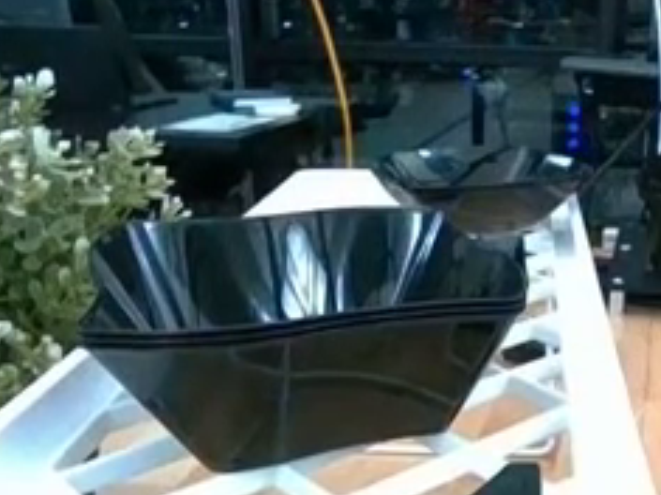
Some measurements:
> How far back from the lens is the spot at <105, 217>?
34.4 centimeters.
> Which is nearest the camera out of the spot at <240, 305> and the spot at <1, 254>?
The spot at <240, 305>.
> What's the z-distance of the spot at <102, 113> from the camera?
185.1 centimeters.
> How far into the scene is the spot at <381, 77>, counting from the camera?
330.9 centimeters.
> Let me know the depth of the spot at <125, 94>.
191.8 centimeters.
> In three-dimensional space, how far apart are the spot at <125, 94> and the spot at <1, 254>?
165.5 centimeters.
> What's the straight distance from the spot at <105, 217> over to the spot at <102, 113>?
155.9 centimeters.
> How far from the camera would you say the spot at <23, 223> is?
31.1 centimeters.
